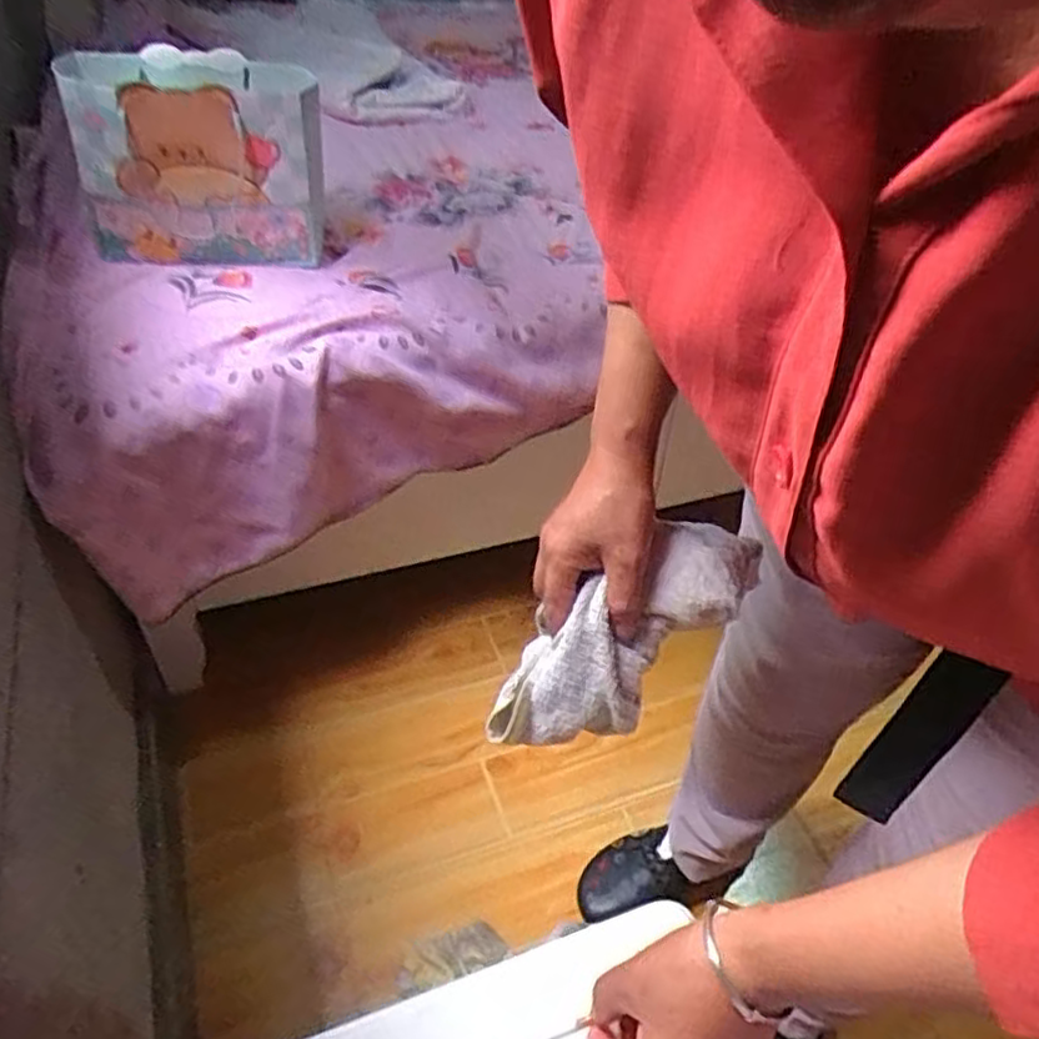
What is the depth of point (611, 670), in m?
0.495
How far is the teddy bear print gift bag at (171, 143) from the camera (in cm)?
87.5
